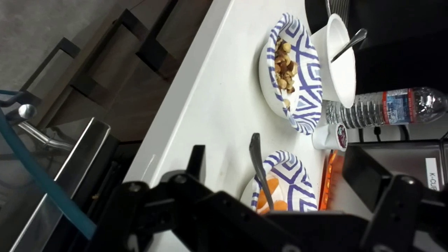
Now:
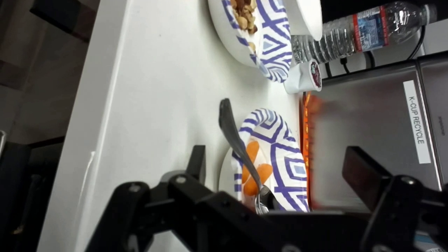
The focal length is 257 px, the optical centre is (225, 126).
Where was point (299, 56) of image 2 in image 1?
[330, 118]
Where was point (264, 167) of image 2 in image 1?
[280, 202]
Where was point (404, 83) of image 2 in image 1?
[427, 159]
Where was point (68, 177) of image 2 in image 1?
[142, 164]
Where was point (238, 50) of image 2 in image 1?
[275, 104]
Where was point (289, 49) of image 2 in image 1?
[319, 111]
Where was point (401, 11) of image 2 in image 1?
[428, 95]
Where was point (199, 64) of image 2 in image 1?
[243, 108]
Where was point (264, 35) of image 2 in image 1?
[299, 96]
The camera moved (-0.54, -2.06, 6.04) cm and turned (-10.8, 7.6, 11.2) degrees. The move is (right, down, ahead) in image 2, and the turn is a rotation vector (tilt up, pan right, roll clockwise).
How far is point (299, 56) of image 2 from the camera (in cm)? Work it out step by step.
In image 1: (330, 118)
Lens distortion: small
With the camera's turn undone = (330, 118) rotated by (10.8, -7.6, -11.2) degrees = (287, 53)
Parallax in x = 287 - 299 = -12 px
Pixels from centre = 287 - 225 = 62 px
Depth = (focal length * move right - pixels from centre * move ahead) / parallax = (257 * (-0.54) - 62 * 6.04) / (-12) = (-138.78 - 374.48) / (-12) = -513.26 / (-12) = 42.8 cm
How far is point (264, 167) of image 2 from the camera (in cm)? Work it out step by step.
In image 1: (280, 202)
Lens distortion: small
With the camera's turn undone = (280, 202) rotated by (10.8, -7.6, -11.2) degrees = (252, 143)
Parallax in y = 143 - 167 = -24 px
Pixels from centre = 143 - 126 = 17 px
Depth = (focal length * move down - pixels from centre * move ahead) / parallax = (257 * (-2.06) - 17 * 6.04) / (-24) = (-529.42 - 102.68) / (-24) = -632.1 / (-24) = 26.3 cm
